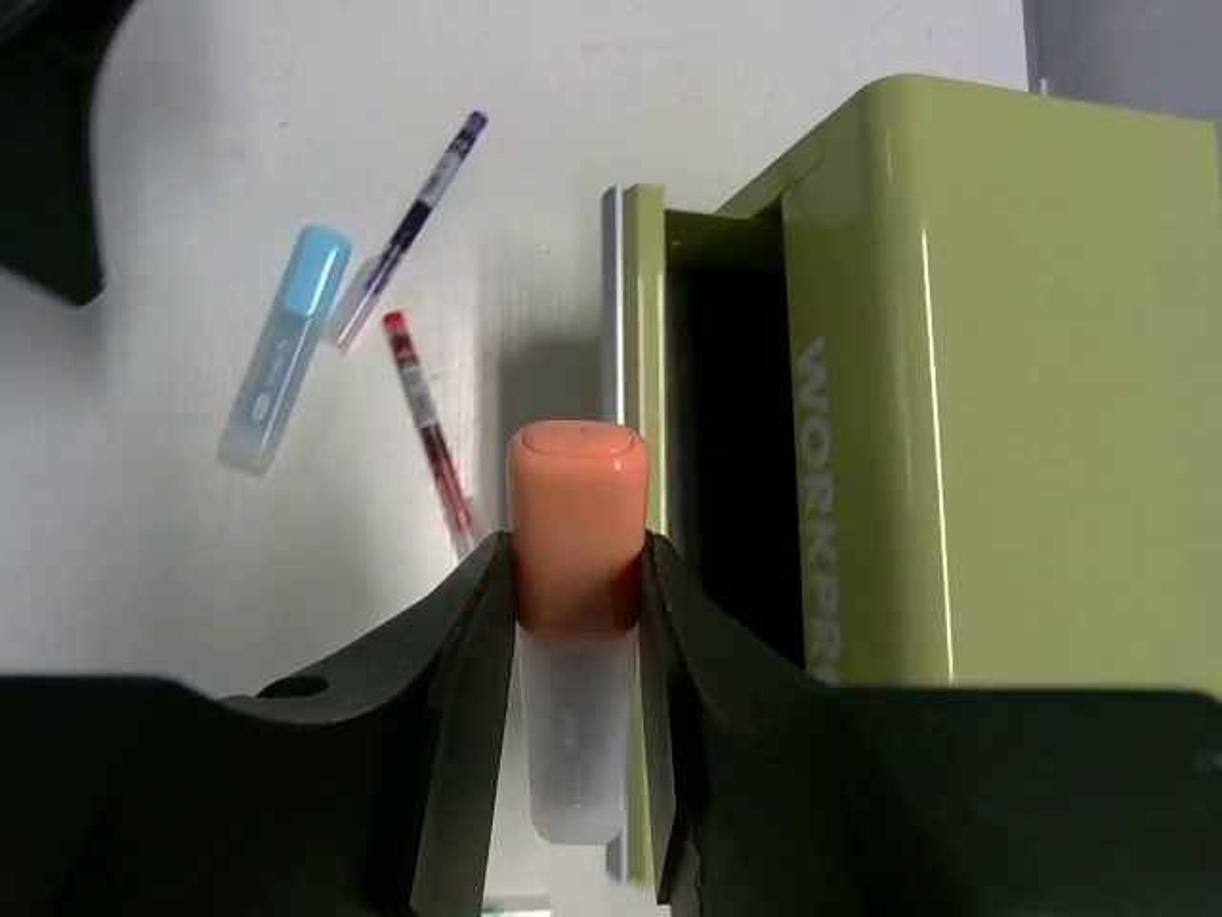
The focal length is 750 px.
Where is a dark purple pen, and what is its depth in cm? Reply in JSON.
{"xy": [358, 304], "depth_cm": 36.5}
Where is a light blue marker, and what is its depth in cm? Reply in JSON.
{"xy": [287, 344], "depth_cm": 34.7}
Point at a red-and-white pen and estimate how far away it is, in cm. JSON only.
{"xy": [413, 381], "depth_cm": 36.5}
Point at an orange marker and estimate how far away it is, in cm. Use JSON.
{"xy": [579, 472], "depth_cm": 12.7}
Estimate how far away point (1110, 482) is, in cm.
23.7
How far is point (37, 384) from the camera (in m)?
0.32
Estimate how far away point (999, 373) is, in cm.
22.6
